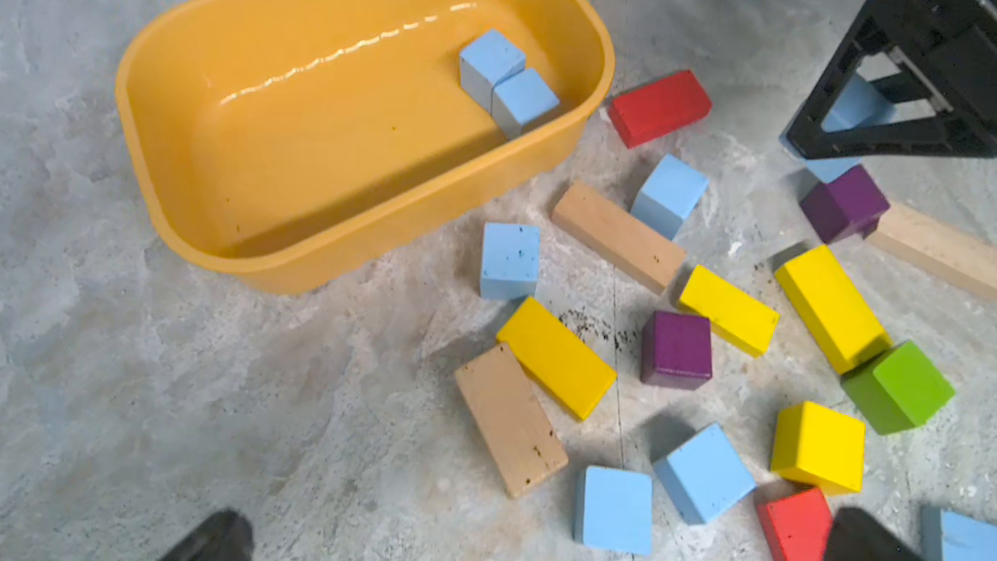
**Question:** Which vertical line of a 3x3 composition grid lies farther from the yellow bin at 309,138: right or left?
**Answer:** right

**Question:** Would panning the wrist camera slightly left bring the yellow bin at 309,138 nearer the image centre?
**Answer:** yes

